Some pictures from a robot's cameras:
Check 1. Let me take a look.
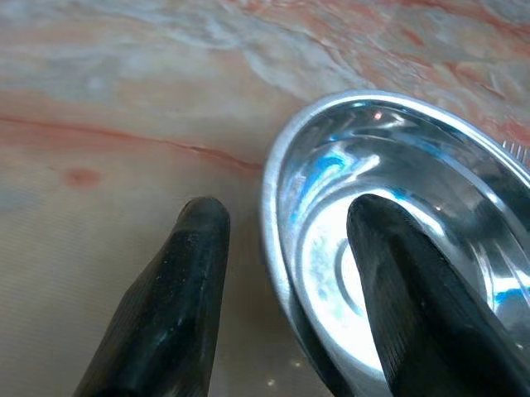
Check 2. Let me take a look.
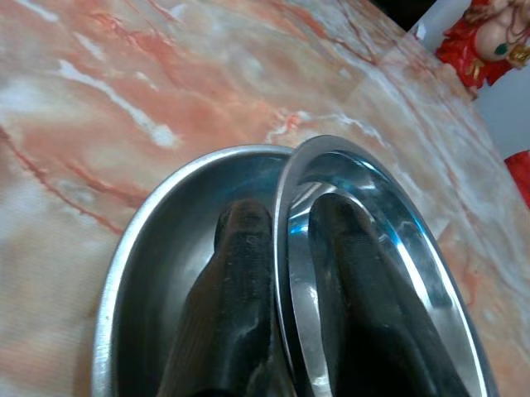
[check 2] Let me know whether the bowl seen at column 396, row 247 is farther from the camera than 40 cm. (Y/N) N
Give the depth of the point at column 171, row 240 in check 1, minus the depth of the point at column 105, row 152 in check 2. -9.0 cm
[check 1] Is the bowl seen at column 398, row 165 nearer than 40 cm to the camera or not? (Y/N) Y
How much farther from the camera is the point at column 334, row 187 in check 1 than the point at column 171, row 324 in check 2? 3.9 cm
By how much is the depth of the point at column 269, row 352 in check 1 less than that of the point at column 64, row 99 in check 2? 5.2 cm
